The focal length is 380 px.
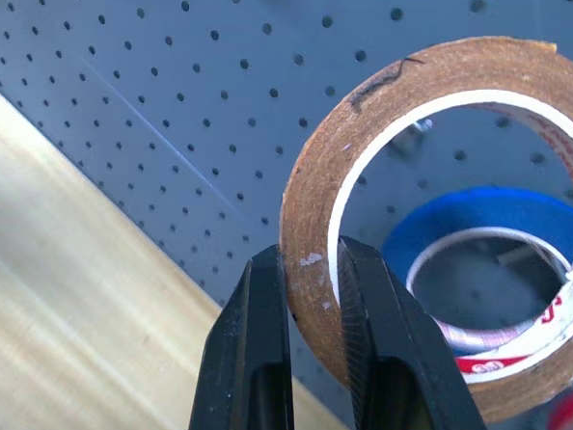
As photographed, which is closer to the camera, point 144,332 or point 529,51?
point 529,51

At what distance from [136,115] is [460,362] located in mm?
247

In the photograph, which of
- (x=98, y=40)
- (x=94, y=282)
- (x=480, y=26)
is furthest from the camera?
(x=94, y=282)

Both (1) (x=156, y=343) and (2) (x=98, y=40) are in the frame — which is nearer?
(2) (x=98, y=40)

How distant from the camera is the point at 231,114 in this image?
232 mm

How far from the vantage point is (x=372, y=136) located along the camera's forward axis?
9.1 centimetres

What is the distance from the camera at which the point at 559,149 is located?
102 millimetres

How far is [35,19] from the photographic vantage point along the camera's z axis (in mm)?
258

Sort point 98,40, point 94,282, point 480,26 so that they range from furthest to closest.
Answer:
point 94,282, point 98,40, point 480,26

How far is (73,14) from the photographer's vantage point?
0.243m

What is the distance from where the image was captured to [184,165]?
0.878ft

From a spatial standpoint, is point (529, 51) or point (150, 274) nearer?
point (529, 51)

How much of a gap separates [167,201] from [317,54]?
0.162 m

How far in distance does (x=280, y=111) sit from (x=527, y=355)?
0.548ft

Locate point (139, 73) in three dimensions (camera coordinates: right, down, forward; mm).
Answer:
(-95, -92, 244)

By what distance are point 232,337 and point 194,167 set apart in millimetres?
211

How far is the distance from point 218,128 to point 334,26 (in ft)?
0.308

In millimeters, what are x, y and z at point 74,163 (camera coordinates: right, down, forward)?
(-177, -43, 312)

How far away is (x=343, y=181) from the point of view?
92 mm

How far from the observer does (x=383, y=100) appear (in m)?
0.091

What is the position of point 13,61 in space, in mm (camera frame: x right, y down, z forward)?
(-210, -119, 285)

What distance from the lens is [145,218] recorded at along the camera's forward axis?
0.311 metres
